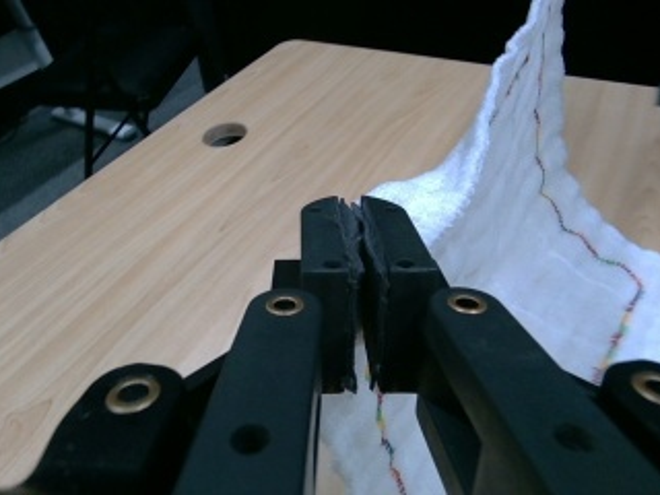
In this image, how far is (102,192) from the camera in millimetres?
440

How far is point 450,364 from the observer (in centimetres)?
6.9

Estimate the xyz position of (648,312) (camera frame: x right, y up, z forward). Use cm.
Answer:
(20.3, -4.2, 28.8)

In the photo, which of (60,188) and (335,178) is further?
(60,188)

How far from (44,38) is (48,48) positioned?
0.039m

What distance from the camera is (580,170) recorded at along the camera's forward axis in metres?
0.398

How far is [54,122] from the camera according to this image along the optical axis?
1.987 metres

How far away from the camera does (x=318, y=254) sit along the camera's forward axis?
90 mm

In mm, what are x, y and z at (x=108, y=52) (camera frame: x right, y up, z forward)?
(-635, 558, 1259)

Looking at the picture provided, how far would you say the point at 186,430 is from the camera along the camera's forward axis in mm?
63

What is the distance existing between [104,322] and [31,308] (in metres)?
0.068

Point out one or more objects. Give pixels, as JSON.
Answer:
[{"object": "cloth", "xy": [541, 217]}]

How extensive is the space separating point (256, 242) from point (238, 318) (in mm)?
77

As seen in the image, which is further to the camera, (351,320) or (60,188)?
(60,188)

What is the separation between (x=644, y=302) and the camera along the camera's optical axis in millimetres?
294

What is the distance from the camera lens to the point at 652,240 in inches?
13.15

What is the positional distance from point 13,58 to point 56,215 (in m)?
1.883

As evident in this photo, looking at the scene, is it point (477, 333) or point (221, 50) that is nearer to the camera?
point (477, 333)
